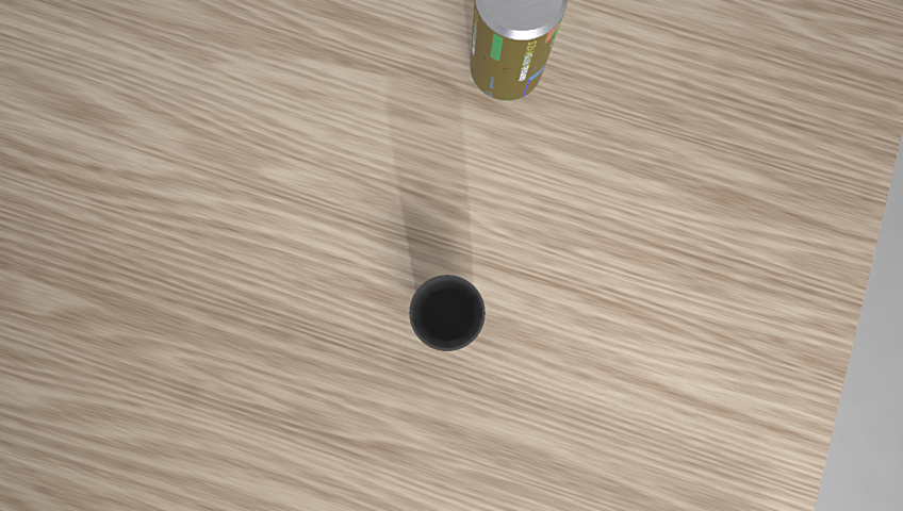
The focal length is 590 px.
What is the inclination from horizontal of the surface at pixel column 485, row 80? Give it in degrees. 90°
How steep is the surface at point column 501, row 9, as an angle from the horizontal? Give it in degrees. 0°
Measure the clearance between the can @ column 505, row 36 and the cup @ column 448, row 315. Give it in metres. 0.168 m
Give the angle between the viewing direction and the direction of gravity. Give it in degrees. 7°
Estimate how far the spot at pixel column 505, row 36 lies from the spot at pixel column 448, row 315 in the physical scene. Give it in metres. 0.227 m
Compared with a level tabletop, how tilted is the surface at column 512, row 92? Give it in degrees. 90°
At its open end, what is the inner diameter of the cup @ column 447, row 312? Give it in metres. 0.052 m
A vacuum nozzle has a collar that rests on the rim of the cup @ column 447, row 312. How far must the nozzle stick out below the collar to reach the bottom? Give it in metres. 0.068 m
